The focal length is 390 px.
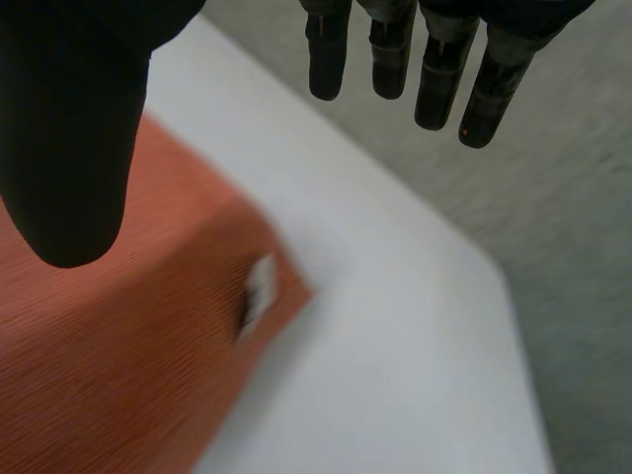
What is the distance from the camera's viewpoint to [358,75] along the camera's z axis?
0.578 metres

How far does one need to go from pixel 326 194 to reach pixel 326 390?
234 millimetres

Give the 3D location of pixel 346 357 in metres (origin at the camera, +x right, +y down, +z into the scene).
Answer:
(0.022, 0.082, 0.257)

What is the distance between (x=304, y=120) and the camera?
555mm

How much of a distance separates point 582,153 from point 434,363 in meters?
0.405

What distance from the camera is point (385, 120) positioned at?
0.593 meters

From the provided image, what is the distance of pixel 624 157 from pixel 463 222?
8.69 inches

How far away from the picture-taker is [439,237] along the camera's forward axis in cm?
53.7

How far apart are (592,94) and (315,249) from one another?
0.441 meters

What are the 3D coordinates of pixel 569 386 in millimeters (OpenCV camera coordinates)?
(443, 264, 665)

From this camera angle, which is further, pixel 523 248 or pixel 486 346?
pixel 523 248

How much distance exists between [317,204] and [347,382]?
0.192 meters

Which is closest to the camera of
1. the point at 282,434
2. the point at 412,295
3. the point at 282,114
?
the point at 282,434

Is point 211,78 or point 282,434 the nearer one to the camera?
point 282,434

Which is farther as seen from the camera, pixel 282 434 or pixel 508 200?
pixel 508 200

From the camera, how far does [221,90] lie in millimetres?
472

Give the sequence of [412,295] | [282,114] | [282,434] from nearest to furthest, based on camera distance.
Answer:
[282,434], [412,295], [282,114]

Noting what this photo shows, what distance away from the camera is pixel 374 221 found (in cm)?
43.5

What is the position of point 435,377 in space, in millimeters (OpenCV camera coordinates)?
(96, 112, 302)

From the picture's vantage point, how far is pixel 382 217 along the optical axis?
0.457 metres

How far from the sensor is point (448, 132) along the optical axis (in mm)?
572

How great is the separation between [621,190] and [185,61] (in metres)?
0.596

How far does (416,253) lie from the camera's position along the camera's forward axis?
0.445m
